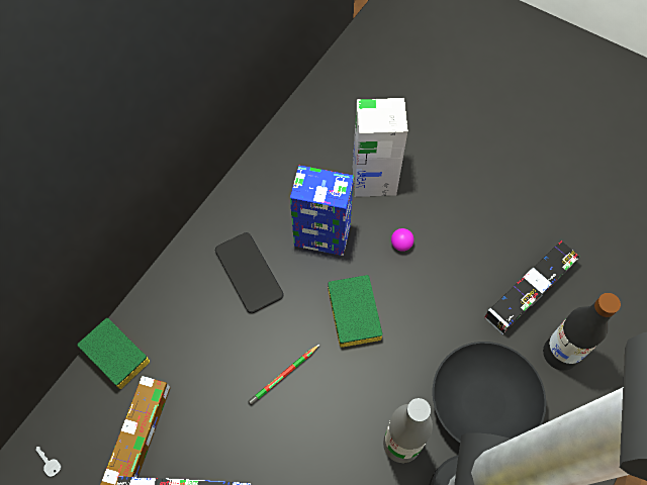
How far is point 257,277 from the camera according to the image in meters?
1.272

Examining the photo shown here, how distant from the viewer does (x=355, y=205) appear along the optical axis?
4.409 ft

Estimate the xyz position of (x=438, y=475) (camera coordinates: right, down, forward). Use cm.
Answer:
(17.3, 35.1, 110.0)

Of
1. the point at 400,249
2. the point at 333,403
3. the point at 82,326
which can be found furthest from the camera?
the point at 82,326

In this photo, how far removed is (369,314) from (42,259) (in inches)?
22.37

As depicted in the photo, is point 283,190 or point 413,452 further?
point 283,190

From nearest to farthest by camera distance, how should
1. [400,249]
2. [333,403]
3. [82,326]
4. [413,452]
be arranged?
[413,452]
[333,403]
[400,249]
[82,326]

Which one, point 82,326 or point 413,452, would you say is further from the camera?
point 82,326

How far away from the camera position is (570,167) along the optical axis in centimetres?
138.0

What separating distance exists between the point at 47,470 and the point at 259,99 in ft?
3.049

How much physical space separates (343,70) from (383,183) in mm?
305

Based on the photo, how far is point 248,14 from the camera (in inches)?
57.01

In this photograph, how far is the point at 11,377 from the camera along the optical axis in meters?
1.361

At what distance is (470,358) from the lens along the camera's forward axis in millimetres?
1196

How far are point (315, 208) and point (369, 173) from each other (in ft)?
0.533

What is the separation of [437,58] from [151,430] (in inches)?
35.87

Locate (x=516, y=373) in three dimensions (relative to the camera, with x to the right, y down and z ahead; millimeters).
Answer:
(313, 213, 1186)

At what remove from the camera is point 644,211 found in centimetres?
133.7

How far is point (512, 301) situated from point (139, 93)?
0.727 metres

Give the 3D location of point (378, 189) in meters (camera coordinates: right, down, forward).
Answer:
(0.100, -0.097, 1.330)

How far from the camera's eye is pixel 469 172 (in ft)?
4.511

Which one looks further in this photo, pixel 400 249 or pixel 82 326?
pixel 82 326

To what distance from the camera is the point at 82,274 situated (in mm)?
1396
